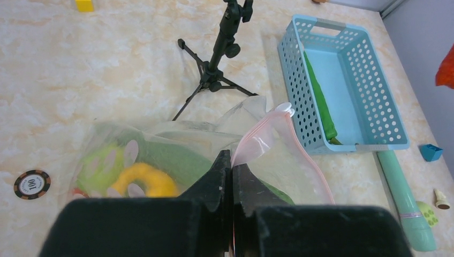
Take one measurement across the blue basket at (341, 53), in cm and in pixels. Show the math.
Real size ≈ 22.2 cm
Edge pixels: (288, 95), (384, 74)
Apparent size = √((384 - 288)² + (95 - 74)²) = 98 px
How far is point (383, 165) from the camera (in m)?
0.505
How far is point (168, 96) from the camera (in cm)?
42.1
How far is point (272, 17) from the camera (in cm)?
58.1
